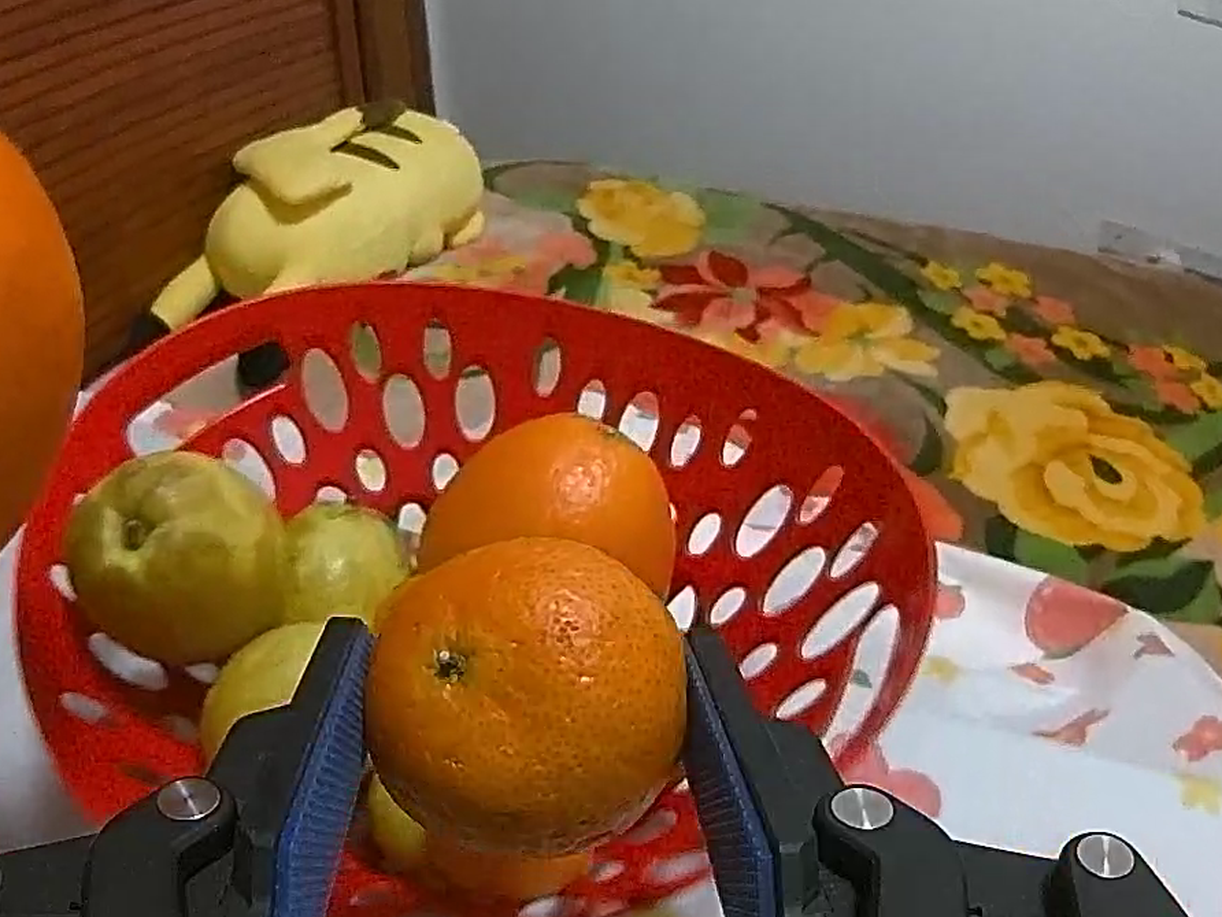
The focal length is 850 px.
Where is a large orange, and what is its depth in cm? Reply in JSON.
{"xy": [570, 476], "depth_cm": 24.2}
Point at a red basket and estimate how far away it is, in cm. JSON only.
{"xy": [806, 544], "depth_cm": 23.8}
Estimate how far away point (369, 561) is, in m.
0.255
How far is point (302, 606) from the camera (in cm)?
24.4
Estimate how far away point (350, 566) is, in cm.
25.1
